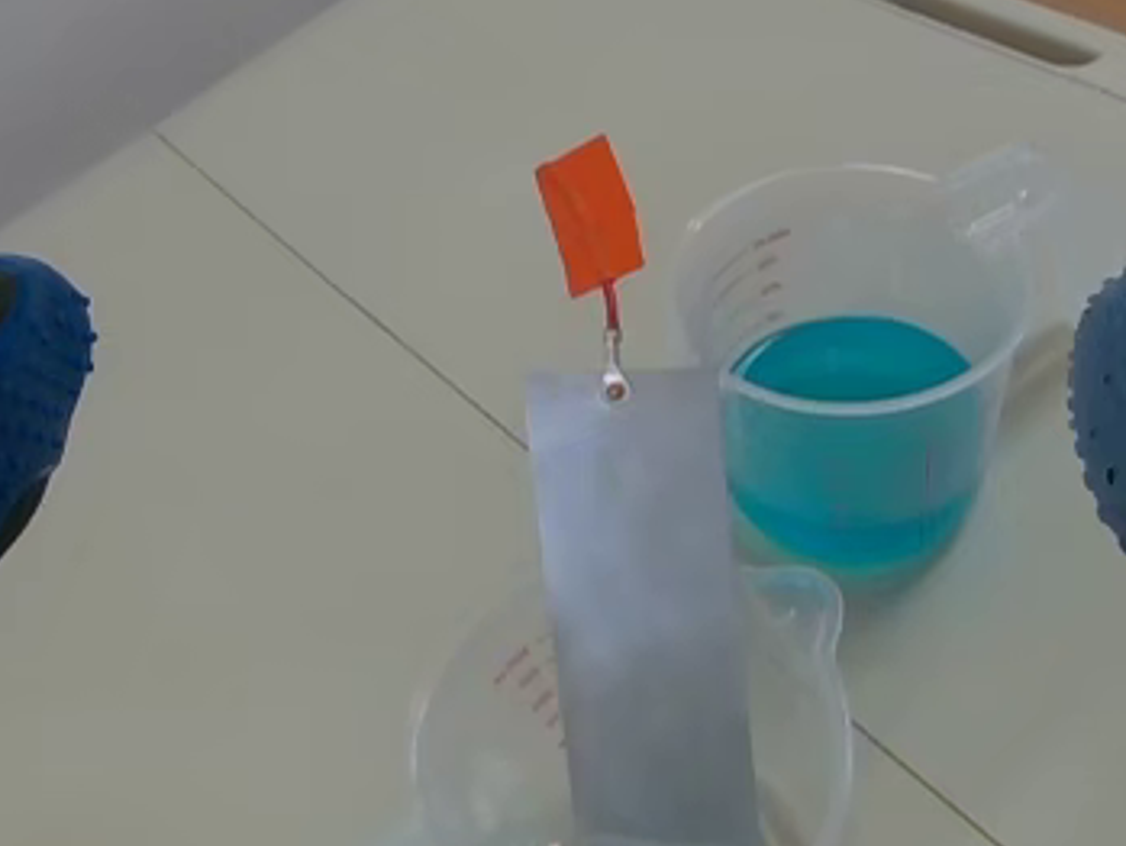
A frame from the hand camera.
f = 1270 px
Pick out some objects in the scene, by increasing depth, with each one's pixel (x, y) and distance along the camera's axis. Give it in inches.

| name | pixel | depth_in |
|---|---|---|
| blue liquid | [879, 495] | 13.3 |
| clear plastic measuring cup | [866, 327] | 15.3 |

